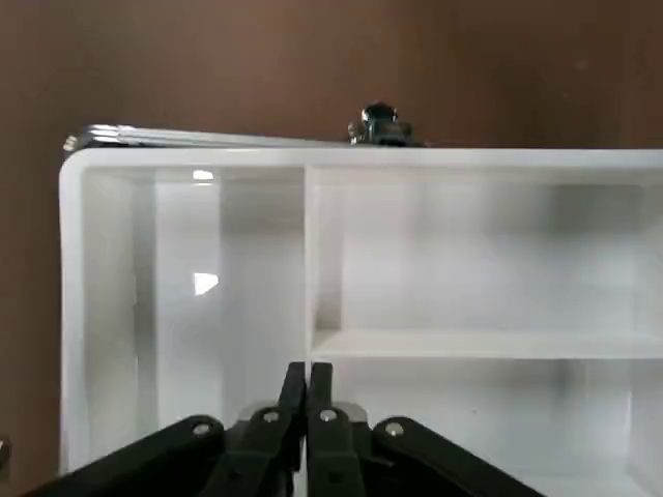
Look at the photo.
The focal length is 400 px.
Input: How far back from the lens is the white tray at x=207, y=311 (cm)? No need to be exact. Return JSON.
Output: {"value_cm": 19}
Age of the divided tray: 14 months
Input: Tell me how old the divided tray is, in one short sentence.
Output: The divided tray is 14 months old.
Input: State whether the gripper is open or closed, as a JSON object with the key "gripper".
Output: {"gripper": "closed"}
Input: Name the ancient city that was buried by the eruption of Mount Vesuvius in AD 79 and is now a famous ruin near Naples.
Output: Pompeii
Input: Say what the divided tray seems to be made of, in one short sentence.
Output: The tray seems to be made of glossy plastic.
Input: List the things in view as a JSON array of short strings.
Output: ["white divided tray", "black gripper", "brown surface", "silver and black object behind the tray"]
